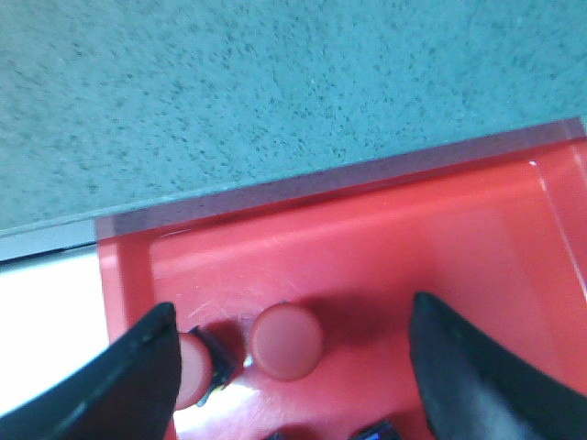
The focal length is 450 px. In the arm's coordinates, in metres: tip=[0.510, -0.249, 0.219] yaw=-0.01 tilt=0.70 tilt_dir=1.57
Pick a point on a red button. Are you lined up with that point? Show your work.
Red button: at (287, 343)
Going straight down, the gripper lands at: (304, 352)
Offset right in the picture ~ -0.008 m
Offset up in the picture ~ 0.004 m
Picture right, in the arm's axes = (cos(yaw), sin(yaw)) = (cos(-0.01), sin(-0.01)) = (1.000, -0.010)
Picture up, in the arm's axes = (-sin(yaw), cos(yaw)) = (0.010, 1.000)
Move = offset right * picture right + offset up * picture up = -0.008 * (1.000, -0.010) + 0.004 * (0.010, 1.000) = (-0.008, 0.004) m
New position = tip + move = (0.510, -0.249) + (-0.008, 0.004) = (0.502, -0.245) m
Distance to move = sqrt((-0.008)**2 + 0.004**2) = 0.009 m
Lined up (within 0.02 m)? 0.009 < 0.02, so yes
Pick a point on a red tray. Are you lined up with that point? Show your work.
Red tray: at (439, 239)
Going straight down, the gripper lands at: (304, 352)
Offset right in the picture ~ 0.095 m
Offset up in the picture ~ 0.075 m
Picture right, in the arm's axes = (cos(yaw), sin(yaw)) = (cos(-0.01), sin(-0.01)) = (1.000, -0.010)
Picture up, in the arm's axes = (-sin(yaw), cos(yaw)) = (0.010, 1.000)
Move = offset right * picture right + offset up * picture up = 0.095 * (1.000, -0.010) + 0.075 * (0.010, 1.000) = (0.096, 0.074) m
New position = tip + move = (0.510, -0.249) + (0.096, 0.074) = (0.606, -0.175) m
Distance to move = sqrt(0.096**2 + 0.074**2) = 0.121 m
Lined up (within 0.02 m)? 0.121 >= 0.02, so no
